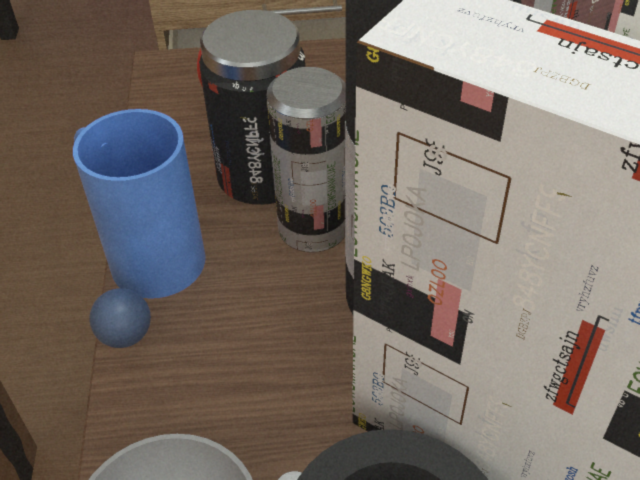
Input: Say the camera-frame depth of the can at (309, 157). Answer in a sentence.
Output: The can at (309, 157) appears at a camera distance of 53.8 cm.
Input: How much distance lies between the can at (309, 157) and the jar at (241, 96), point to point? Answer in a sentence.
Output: As the crow flies, the can at (309, 157) to the jar at (241, 96) is 6.9 cm.
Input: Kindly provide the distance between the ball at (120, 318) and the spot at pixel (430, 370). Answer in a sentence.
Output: A straight line from the ball at (120, 318) to the spot at pixel (430, 370) would be 21.5 cm long.
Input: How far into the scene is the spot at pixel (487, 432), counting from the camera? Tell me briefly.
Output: The depth of the spot at pixel (487, 432) is 42.8 cm.
